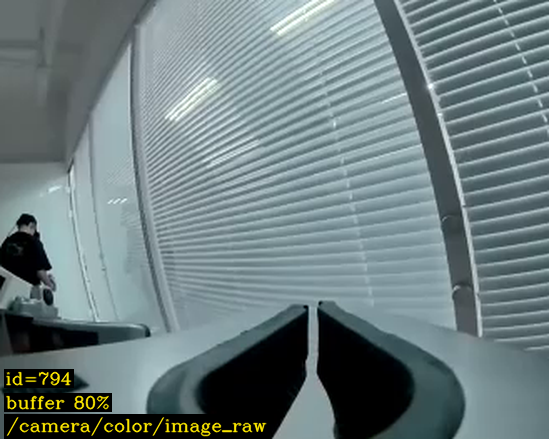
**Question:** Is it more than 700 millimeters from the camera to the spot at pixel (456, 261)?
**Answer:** no

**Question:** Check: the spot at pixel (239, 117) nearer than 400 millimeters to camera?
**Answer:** no

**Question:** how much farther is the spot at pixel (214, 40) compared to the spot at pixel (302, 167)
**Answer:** 154 millimeters

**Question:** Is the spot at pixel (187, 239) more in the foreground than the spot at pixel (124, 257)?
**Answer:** yes

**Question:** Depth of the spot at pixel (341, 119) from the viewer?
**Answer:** 443 millimeters

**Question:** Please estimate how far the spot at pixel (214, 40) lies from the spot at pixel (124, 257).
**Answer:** 1309 millimeters

